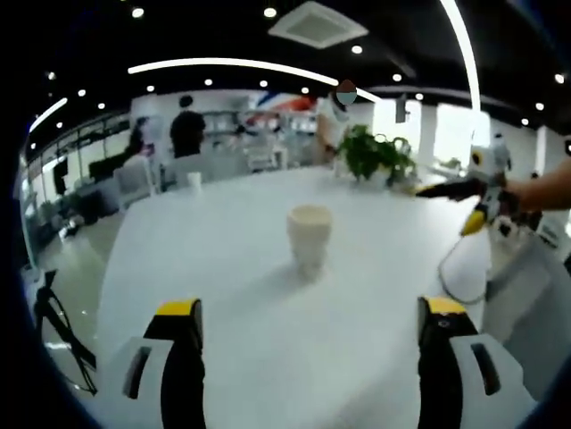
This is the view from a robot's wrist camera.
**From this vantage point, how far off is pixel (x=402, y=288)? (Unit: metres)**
About 0.29 m.

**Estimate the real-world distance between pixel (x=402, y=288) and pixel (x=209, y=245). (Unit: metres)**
About 0.41 m.

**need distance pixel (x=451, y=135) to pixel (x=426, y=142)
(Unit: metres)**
About 0.78 m.

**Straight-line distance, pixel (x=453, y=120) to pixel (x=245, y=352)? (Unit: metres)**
About 5.69 m.

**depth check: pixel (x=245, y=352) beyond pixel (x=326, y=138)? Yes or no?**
No.

